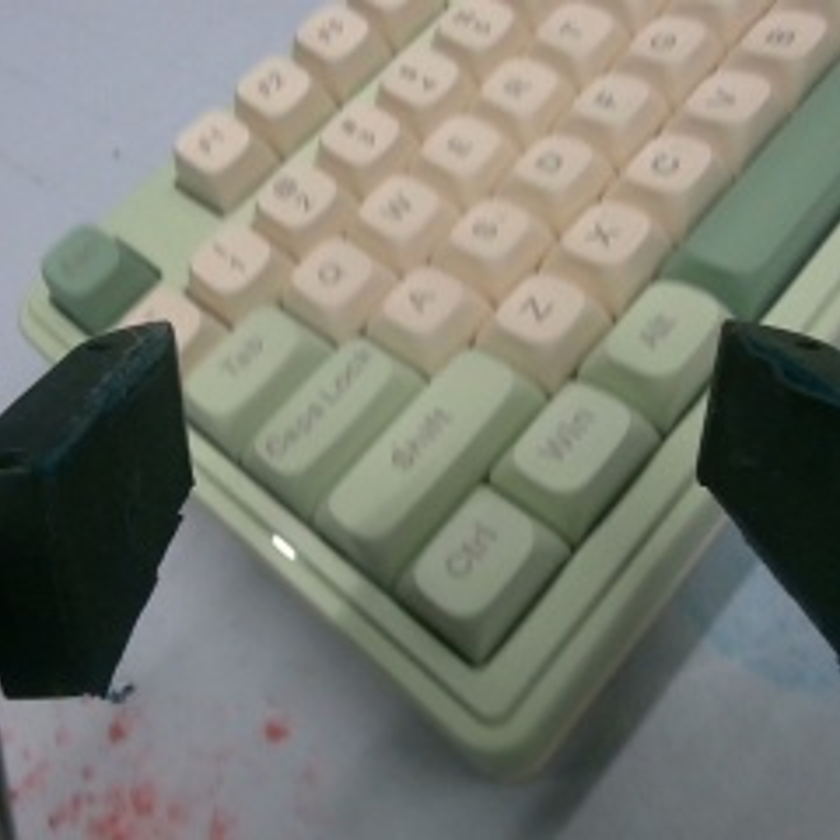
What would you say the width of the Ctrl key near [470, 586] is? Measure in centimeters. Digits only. 1.7
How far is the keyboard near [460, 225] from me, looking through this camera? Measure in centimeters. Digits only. 14.2
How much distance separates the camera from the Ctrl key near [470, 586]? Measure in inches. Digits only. 4.3
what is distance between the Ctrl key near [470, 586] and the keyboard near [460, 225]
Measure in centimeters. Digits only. 6.9
